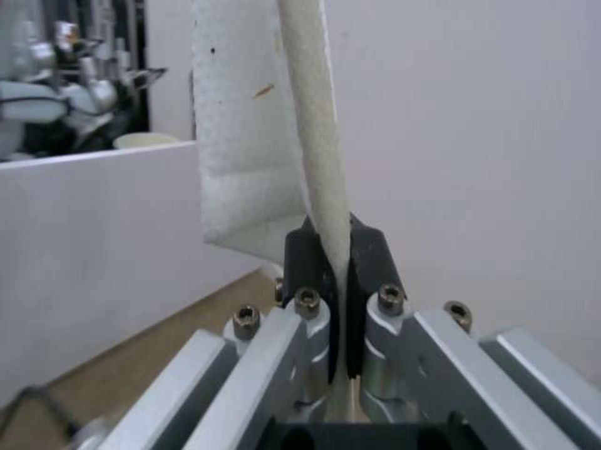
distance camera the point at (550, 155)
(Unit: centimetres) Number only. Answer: 63.3
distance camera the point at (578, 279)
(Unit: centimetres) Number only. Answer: 64.3
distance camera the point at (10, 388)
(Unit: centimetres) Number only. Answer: 65.4
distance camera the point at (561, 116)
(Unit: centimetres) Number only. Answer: 61.0
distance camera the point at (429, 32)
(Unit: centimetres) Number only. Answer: 73.9
